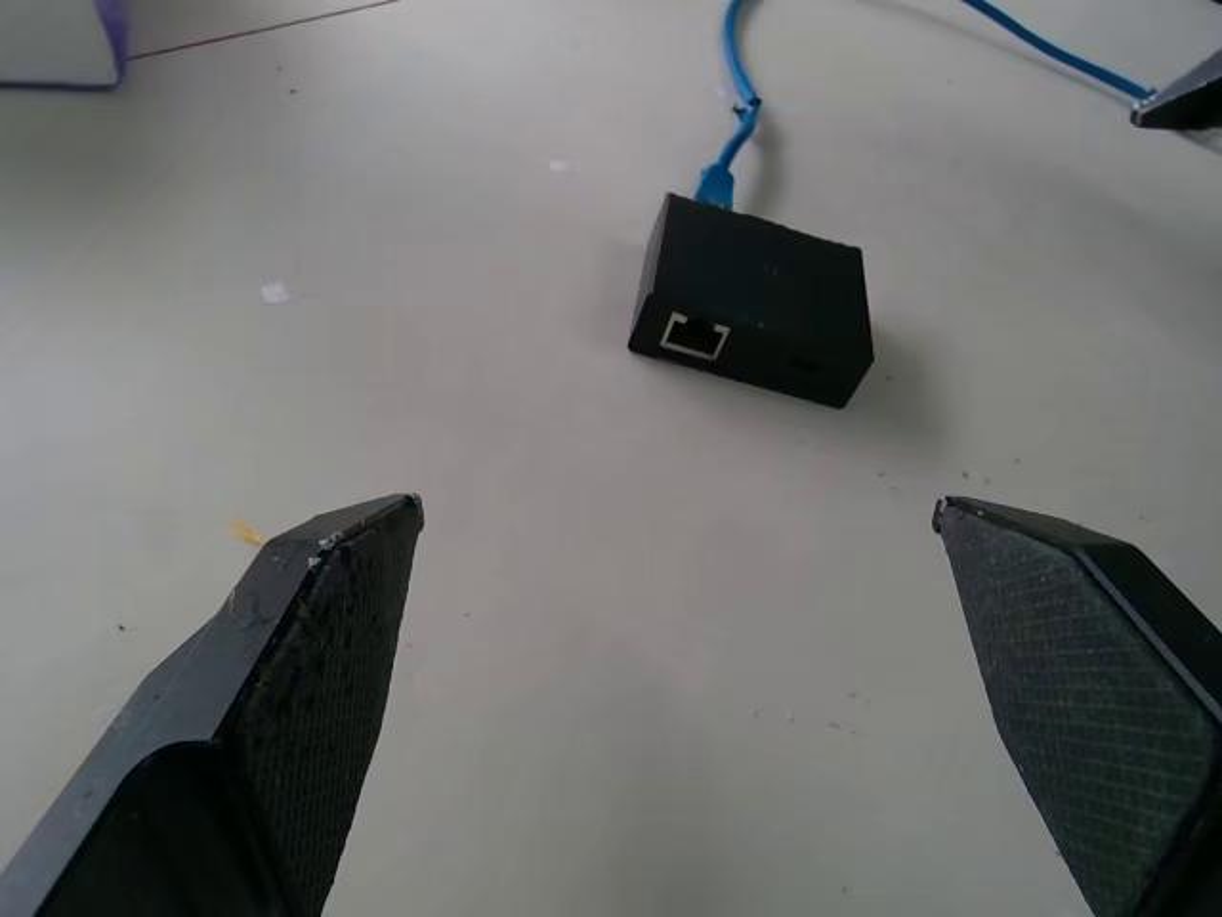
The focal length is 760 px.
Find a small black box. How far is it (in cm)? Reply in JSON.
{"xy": [749, 300], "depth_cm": 19.9}
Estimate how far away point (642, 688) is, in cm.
14.5
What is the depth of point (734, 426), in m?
0.202
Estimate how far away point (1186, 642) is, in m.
0.063
